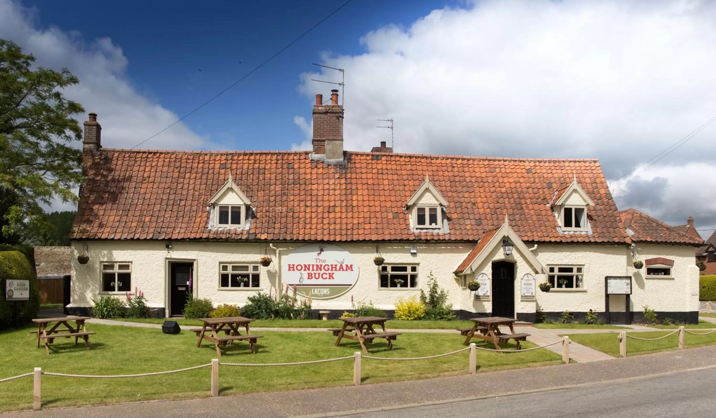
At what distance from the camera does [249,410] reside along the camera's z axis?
10.5 meters

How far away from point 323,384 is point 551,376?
17.3 ft

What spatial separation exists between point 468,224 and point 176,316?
482 inches

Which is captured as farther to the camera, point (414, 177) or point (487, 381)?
point (414, 177)

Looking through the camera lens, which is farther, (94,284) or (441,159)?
(441,159)

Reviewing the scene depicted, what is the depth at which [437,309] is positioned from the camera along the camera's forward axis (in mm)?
22562

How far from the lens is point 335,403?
11.0 meters

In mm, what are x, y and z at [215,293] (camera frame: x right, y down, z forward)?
(-5557, 3301, 22812)

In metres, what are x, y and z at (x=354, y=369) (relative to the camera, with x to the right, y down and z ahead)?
(-0.07, 3.43, 12.52)

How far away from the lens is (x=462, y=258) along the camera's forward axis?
76.9 feet

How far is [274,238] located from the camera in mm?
22859

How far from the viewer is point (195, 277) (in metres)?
22.7

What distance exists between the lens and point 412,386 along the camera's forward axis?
40.3 feet

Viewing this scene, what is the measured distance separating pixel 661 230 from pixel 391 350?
15879 millimetres

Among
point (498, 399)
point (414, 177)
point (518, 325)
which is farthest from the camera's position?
point (414, 177)

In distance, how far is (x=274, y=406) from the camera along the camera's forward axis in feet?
35.3

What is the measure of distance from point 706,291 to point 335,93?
36806 millimetres

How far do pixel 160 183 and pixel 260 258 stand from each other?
18.7 ft

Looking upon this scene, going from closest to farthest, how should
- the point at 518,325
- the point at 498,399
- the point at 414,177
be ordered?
the point at 498,399
the point at 518,325
the point at 414,177

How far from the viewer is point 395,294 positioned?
76.0 feet

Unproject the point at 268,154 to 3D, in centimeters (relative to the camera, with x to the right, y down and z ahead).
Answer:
(-405, -245, 2653)

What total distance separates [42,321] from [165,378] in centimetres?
520

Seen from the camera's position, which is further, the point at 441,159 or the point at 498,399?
the point at 441,159
